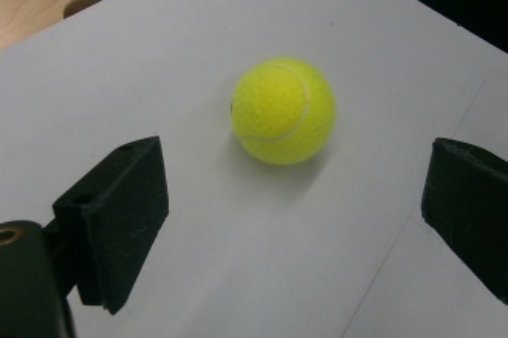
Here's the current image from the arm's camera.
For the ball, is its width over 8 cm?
no
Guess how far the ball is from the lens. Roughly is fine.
Approximately 19 cm.
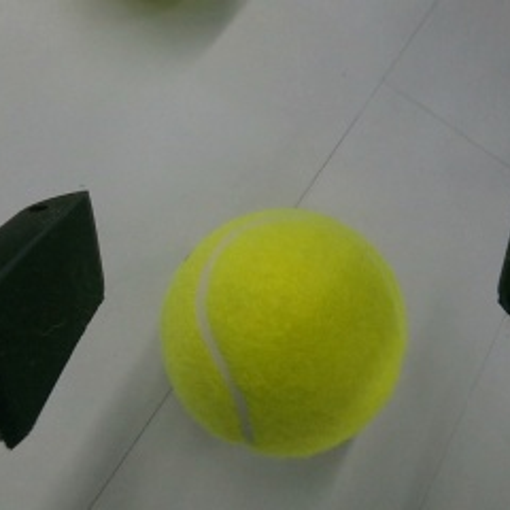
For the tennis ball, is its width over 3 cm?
yes
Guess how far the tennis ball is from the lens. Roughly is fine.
Approximately 10 cm.
